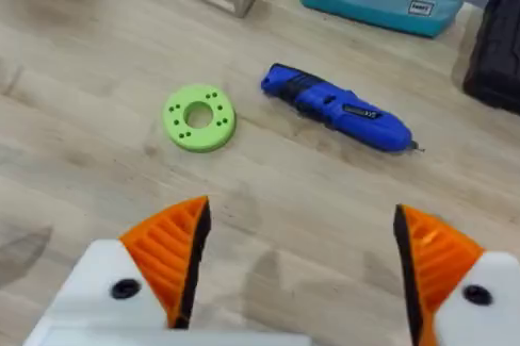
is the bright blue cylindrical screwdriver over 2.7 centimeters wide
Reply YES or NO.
YES
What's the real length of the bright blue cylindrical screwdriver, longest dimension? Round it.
Roughly 22 centimeters
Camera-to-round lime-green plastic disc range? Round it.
Roughly 51 centimeters
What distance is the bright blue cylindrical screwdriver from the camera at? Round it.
Roughly 49 centimeters
